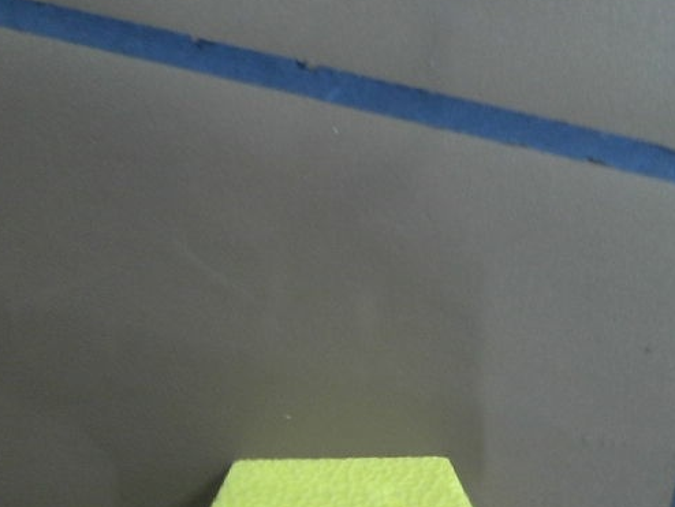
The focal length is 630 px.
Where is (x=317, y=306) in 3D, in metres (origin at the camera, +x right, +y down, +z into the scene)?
(-0.006, 0.015, 0.182)

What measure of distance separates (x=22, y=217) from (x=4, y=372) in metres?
0.044

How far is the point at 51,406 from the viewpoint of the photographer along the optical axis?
18.3 centimetres

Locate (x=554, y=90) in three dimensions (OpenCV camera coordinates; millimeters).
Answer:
(63, -47, 182)

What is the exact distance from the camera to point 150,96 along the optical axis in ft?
0.601

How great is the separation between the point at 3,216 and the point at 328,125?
9.7 centimetres

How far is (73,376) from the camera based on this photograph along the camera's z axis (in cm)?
18.3

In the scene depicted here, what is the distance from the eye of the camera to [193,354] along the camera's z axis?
0.182 m

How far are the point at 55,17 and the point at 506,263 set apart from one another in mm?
148

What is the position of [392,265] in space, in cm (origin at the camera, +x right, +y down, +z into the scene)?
(1.6, 0.4, 18.2)

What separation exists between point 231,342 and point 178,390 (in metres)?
0.020

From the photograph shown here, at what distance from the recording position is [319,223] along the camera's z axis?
18.2 centimetres

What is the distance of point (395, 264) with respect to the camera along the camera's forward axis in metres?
0.182

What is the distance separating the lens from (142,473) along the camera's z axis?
0.182m

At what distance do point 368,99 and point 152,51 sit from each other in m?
0.064

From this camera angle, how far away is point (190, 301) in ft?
0.599

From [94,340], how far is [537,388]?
12.7cm

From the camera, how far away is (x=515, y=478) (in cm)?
18.2
